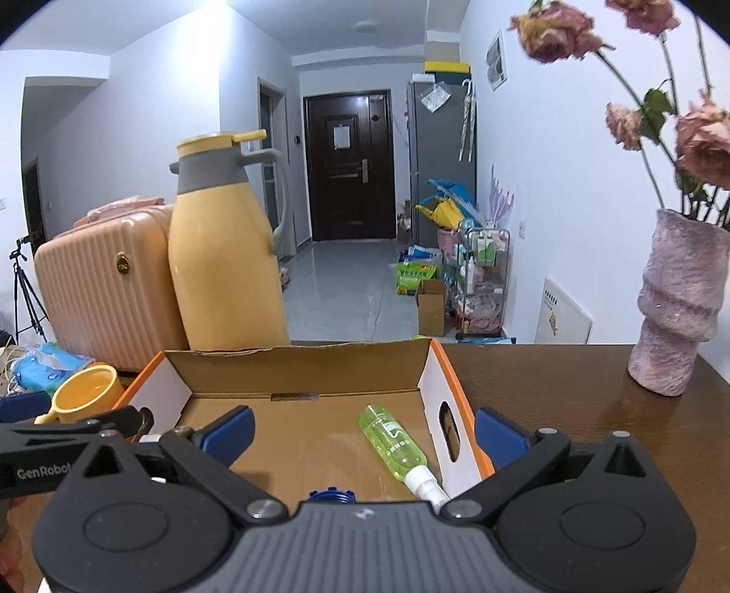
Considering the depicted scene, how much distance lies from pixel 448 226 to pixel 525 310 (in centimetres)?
110.1

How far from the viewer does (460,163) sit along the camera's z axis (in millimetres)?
2529

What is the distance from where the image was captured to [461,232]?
2.02 meters

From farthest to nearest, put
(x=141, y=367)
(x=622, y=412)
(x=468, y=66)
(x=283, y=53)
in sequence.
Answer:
(x=283, y=53) → (x=468, y=66) → (x=141, y=367) → (x=622, y=412)

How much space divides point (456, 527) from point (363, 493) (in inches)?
9.67

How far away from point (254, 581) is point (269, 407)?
0.36m

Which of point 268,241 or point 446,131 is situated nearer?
point 268,241

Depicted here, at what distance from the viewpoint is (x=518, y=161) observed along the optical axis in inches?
59.36

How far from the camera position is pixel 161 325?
15.44 inches

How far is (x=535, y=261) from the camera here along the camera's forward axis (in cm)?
141.0

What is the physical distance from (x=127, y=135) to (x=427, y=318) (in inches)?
120.92

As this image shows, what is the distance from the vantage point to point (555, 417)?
337 mm

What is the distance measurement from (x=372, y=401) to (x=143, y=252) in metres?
0.34

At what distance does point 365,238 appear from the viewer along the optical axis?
454.0 cm

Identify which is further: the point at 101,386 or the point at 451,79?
the point at 451,79

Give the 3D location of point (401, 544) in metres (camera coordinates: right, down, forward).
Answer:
(0.006, 0.035, 0.047)

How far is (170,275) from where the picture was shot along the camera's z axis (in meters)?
0.39

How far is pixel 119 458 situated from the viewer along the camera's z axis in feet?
0.20

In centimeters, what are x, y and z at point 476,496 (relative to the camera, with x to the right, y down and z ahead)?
(2.2, 3.4, 6.1)

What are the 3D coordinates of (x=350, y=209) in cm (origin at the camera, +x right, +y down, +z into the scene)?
(-21.5, -161.5, 437.2)

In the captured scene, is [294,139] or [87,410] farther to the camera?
[294,139]

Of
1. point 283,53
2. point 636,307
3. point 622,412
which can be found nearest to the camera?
point 622,412

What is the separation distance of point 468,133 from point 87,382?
115.66 inches
